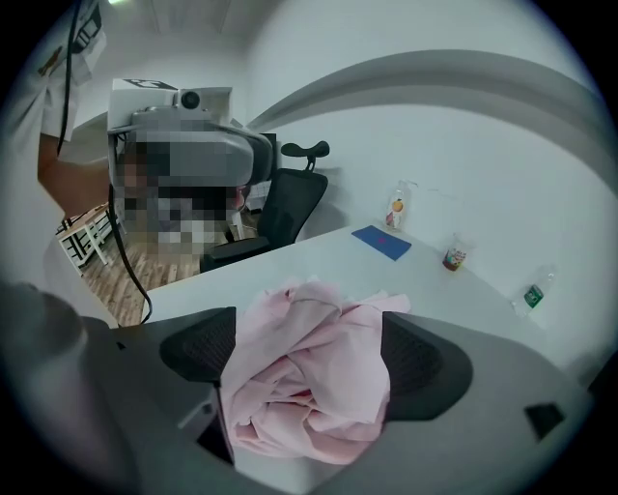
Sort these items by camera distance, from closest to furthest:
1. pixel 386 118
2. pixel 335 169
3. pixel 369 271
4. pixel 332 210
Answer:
pixel 369 271, pixel 386 118, pixel 335 169, pixel 332 210

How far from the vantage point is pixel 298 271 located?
412 millimetres

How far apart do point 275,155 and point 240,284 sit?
4.915 feet

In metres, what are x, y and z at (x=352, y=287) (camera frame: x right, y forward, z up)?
(0.121, 0.367, -0.114)

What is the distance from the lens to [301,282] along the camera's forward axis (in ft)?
1.227

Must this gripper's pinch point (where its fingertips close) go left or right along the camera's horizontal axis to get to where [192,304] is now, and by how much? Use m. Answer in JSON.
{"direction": "left", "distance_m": 0.273}

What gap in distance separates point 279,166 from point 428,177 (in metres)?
1.409

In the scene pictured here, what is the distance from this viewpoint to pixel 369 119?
1.854 feet

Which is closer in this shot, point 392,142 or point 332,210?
point 392,142

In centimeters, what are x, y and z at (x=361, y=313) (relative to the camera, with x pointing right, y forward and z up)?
(9.2, 22.4, -11.7)

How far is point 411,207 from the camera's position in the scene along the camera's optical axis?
1.850 feet

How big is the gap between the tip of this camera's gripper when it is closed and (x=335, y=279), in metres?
0.299

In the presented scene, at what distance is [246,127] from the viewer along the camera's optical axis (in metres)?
1.782

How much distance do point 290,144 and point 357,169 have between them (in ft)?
1.583

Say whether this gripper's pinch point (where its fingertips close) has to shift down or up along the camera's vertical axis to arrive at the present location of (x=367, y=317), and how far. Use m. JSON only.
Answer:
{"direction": "down", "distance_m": 0.069}

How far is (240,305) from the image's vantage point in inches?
12.13

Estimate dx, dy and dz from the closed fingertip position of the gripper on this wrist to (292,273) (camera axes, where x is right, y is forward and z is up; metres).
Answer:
(-0.035, 0.297, -0.028)

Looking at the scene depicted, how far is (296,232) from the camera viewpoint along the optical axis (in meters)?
0.816

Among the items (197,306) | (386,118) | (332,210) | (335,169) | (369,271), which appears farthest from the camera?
(332,210)

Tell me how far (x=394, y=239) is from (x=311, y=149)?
620 millimetres

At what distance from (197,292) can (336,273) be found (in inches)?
15.10

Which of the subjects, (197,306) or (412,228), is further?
(412,228)

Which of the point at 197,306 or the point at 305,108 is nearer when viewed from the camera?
the point at 197,306

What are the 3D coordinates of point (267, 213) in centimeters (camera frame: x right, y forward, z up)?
(-28.2, 102.6, 22.5)

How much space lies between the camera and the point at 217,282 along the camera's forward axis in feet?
1.161

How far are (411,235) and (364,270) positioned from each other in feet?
1.251

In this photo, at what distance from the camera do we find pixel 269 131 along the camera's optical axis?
1.461 m
